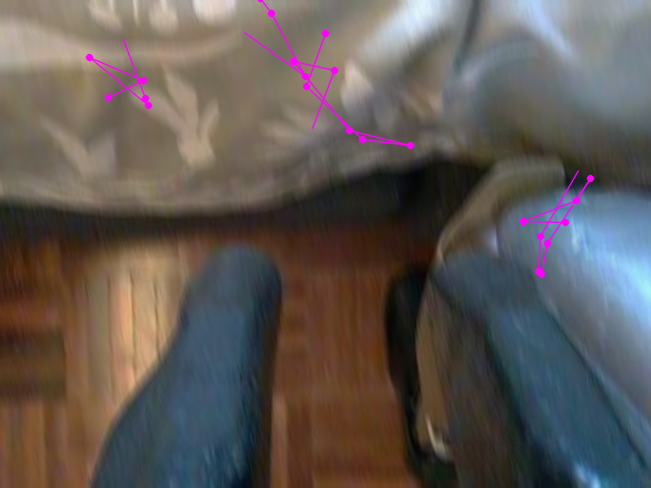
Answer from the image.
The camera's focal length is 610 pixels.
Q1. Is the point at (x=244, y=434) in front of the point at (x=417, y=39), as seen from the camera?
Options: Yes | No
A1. Yes

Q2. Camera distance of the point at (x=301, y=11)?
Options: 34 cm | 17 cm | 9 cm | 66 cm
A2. 17 cm

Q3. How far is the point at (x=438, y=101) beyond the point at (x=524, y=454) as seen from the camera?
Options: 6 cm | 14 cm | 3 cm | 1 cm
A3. 14 cm

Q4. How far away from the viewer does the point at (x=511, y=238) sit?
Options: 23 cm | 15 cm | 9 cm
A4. 23 cm

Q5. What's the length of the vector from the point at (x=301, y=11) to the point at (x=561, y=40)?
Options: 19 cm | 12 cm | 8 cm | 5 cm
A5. 8 cm

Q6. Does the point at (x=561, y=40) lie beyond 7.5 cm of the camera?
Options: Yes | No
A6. Yes

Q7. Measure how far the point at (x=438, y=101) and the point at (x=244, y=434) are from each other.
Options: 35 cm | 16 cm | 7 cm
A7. 16 cm

